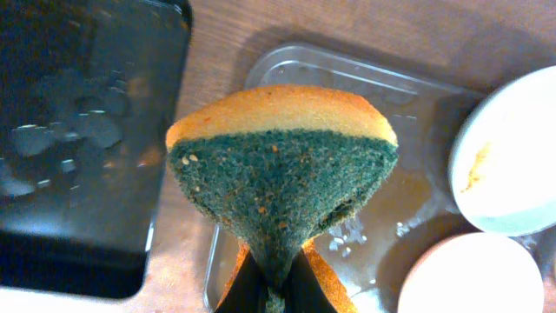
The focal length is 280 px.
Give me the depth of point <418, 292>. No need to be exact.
about 34 cm
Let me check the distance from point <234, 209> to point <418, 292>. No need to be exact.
about 36 cm
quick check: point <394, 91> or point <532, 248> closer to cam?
point <394, 91>
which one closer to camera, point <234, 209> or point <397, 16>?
point <234, 209>
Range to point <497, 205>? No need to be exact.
about 33 cm
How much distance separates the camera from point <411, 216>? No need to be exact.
about 32 cm
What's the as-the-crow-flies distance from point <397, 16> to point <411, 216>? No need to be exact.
about 21 cm
